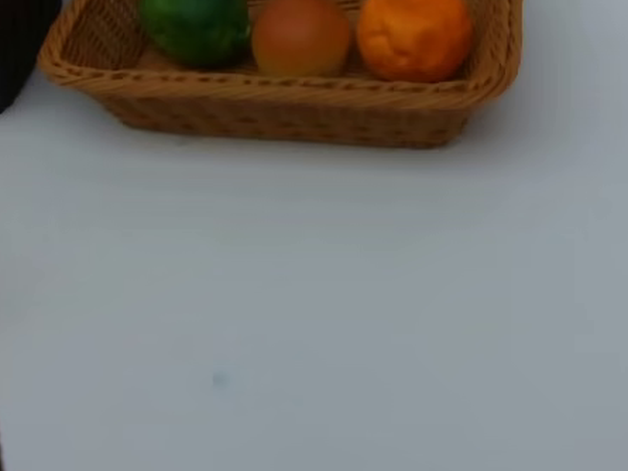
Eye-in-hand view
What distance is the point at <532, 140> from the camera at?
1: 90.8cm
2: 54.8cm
2
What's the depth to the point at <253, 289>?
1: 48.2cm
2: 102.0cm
1
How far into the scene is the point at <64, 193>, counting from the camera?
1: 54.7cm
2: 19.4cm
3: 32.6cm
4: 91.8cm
1
